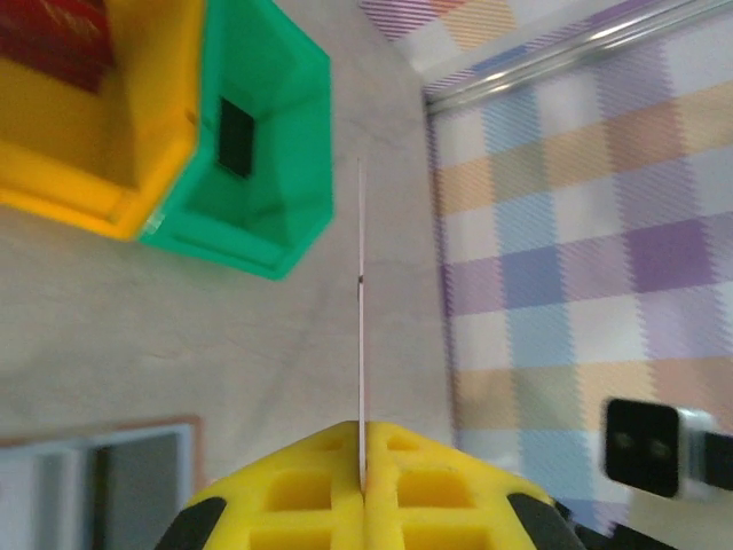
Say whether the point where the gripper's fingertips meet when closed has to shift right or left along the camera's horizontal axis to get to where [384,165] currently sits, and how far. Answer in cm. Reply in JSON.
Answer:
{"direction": "right", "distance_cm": 3.1}

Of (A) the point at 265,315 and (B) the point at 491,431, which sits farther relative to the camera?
(B) the point at 491,431

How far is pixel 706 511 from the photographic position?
0.627ft

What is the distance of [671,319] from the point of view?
1.886 feet

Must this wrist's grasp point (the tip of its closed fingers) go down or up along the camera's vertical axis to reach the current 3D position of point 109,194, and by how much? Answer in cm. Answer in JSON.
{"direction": "up", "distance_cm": 7.7}

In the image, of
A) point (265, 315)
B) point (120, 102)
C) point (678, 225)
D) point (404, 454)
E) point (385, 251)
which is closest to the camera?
point (404, 454)

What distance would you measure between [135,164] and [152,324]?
10.0 centimetres

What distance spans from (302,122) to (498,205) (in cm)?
46.4

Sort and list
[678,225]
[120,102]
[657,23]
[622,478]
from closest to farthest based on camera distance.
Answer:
[622,478]
[120,102]
[678,225]
[657,23]

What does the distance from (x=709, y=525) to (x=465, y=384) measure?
521mm

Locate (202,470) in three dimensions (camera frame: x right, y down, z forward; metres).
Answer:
(-0.104, 0.127, 0.293)

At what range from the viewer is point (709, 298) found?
0.558 meters

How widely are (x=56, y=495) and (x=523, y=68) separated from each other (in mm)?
787

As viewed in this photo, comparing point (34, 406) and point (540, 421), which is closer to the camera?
point (34, 406)

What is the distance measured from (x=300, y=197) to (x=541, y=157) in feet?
1.677

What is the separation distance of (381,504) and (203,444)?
27.2 centimetres

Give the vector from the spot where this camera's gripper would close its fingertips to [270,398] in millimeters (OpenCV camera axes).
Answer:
(-71, 61, 263)

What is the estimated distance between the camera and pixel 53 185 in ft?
0.682

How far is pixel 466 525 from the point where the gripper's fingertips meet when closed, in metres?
0.038

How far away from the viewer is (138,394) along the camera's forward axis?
0.875 feet

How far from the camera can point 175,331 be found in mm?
295

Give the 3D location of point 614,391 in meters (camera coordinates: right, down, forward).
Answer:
(0.340, 0.153, 0.595)

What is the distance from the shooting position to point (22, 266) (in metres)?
0.228

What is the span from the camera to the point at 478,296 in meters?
0.722

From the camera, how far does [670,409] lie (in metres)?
0.207

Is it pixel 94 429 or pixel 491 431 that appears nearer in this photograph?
pixel 94 429

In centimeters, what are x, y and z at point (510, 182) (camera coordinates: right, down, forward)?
(24.4, -15.2, 73.0)
